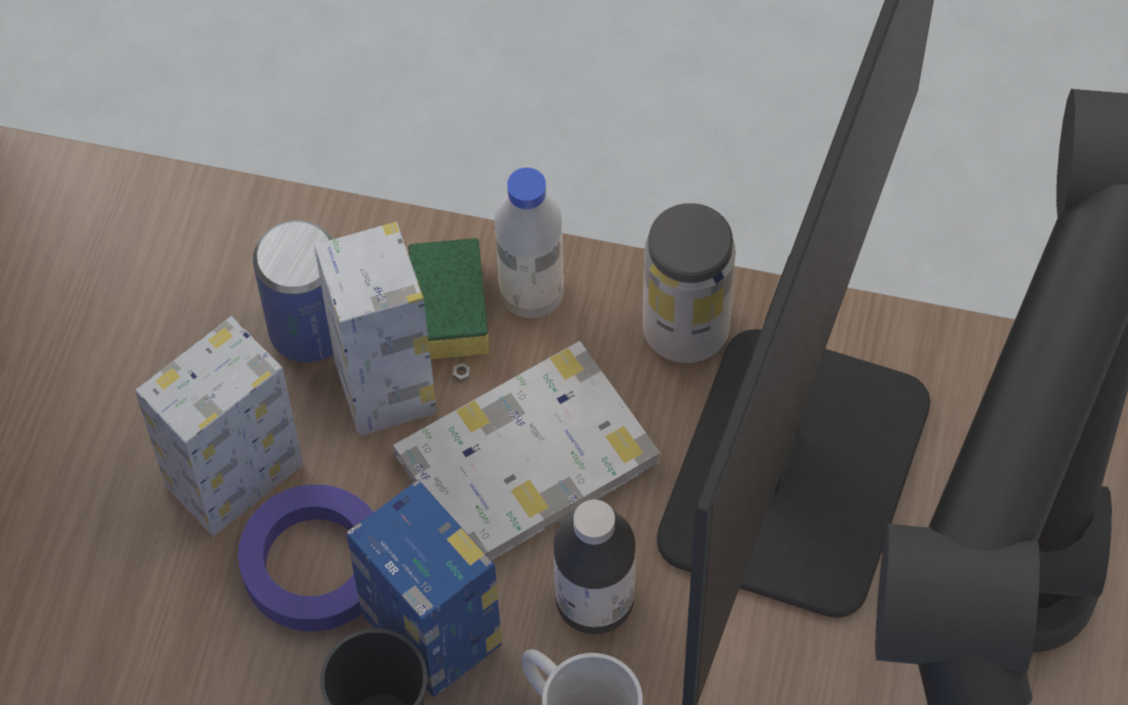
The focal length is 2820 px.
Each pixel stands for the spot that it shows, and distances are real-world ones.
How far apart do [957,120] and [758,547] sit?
1.19m

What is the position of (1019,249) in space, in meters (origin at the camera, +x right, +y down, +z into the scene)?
(0.513, -0.116, 3.171)

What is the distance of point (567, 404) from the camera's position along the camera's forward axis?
2236 millimetres

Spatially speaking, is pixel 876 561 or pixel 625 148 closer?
pixel 876 561

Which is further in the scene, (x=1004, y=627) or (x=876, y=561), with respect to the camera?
(x=876, y=561)

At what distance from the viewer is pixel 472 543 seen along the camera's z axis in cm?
203.3

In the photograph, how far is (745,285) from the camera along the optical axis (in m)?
2.31

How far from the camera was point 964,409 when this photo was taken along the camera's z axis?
2.25 metres

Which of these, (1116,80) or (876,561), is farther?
(1116,80)

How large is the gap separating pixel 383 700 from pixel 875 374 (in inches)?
18.65

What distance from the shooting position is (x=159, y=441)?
83.99 inches

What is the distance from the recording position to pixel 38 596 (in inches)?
86.00

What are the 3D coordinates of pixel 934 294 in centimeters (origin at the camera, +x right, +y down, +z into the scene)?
(41.4, -6.4, 314.5)

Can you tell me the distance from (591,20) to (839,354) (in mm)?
1148

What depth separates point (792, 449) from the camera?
221.2cm

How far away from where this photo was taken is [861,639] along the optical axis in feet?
7.08

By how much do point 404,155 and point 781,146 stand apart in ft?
1.42
